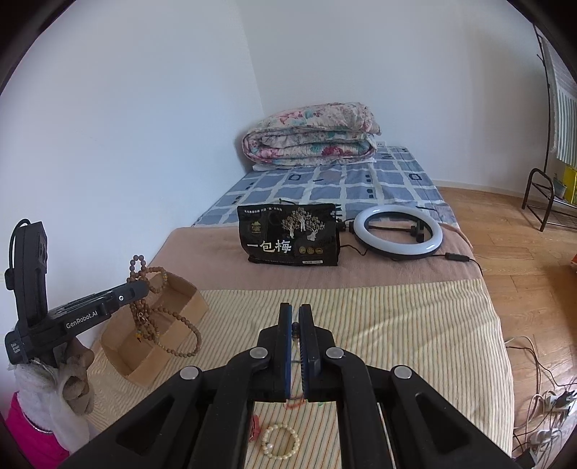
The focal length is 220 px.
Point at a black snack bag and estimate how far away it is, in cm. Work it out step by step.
Position in the image: (287, 235)
Endpoints: (288, 204), (288, 264)
Span in the image = 264 − 204 = 60 px
Physical span ≈ 14.2 cm
Depth = focal length × physical span ÷ span in the image = 220 × 14.2 ÷ 60 = 52.1 cm
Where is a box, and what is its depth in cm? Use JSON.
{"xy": [183, 293], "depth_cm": 50.1}
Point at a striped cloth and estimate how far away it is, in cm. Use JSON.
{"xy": [431, 328], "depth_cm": 32.4}
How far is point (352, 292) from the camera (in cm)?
43.1
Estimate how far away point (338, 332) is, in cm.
36.8
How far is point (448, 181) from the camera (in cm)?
134.2
